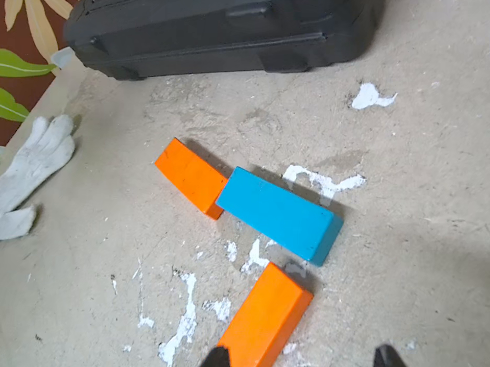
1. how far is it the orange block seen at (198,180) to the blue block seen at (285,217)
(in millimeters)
89
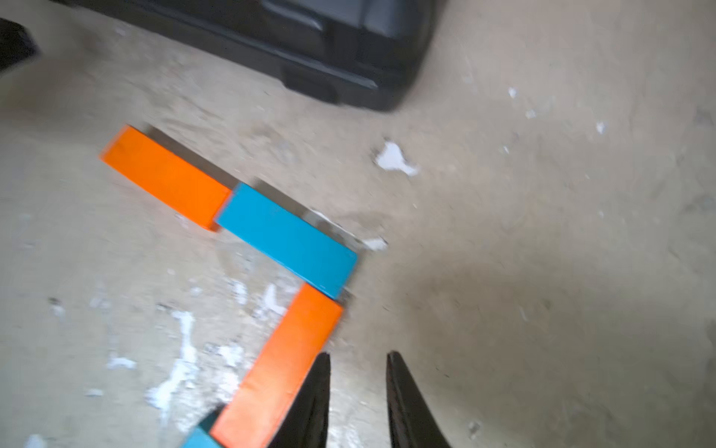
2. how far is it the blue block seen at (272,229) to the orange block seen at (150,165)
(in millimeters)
93
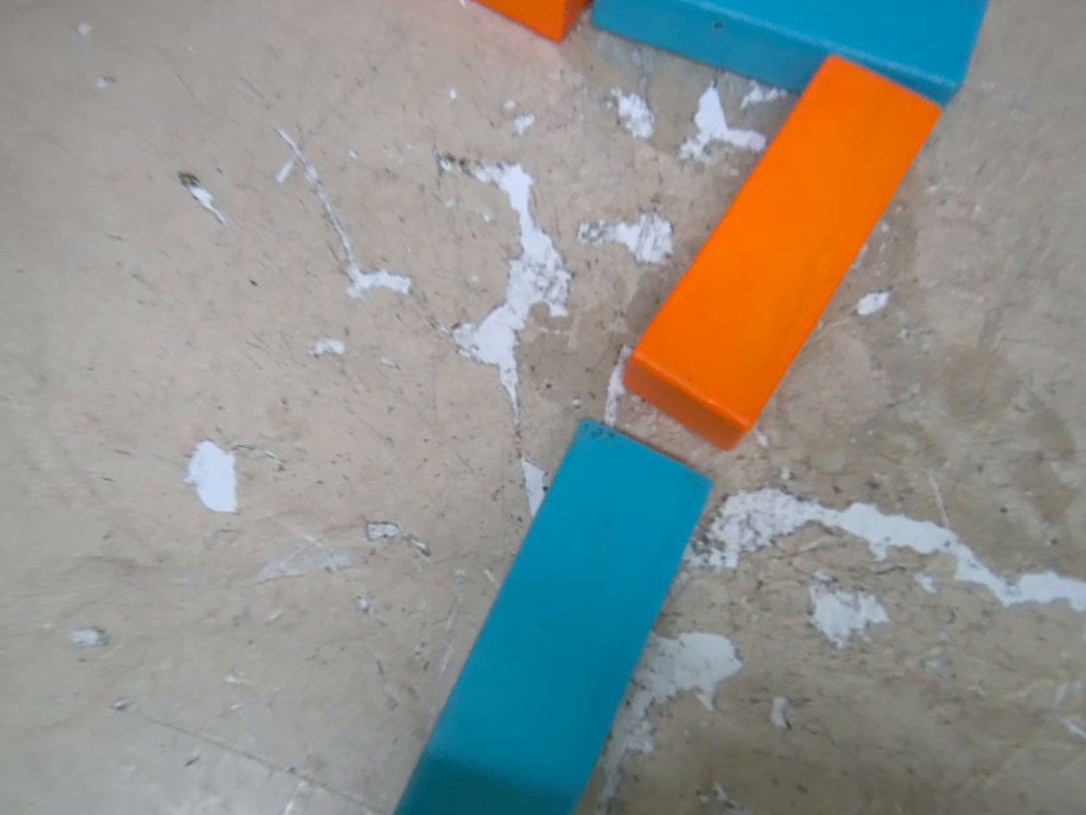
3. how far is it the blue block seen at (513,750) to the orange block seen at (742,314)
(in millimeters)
97
